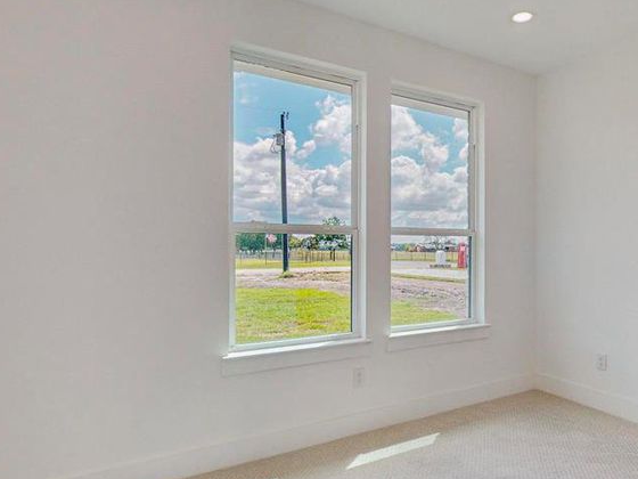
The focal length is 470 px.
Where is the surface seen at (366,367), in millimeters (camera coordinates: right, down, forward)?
(328, 854, 3129)

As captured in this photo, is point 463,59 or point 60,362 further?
point 463,59

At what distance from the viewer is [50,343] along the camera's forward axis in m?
2.40

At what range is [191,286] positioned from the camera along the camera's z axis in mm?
2670

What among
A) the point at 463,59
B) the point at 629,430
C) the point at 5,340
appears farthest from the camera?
the point at 463,59

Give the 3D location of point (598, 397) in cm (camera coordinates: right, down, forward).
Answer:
(210, 119, 325)

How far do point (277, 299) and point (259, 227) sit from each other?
0.46 metres

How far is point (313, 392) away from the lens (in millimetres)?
2958

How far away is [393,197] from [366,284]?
2.24 ft

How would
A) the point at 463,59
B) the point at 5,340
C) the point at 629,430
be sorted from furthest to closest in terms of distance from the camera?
the point at 463,59, the point at 629,430, the point at 5,340

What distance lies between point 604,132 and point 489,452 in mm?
2429

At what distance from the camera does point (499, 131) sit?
12.1 feet

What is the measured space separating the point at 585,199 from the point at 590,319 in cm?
94

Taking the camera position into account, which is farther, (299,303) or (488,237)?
(488,237)

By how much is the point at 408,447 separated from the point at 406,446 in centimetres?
2

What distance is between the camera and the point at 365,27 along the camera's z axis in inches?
124

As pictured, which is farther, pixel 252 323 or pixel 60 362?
pixel 252 323

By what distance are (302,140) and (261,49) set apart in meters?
0.57

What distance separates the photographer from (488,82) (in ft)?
11.9

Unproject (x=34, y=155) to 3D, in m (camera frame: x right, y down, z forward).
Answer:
(-1.26, -0.38, 2.39)

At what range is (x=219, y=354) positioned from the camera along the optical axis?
2.71m

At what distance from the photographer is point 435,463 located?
257 cm

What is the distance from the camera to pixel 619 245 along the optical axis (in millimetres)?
3158
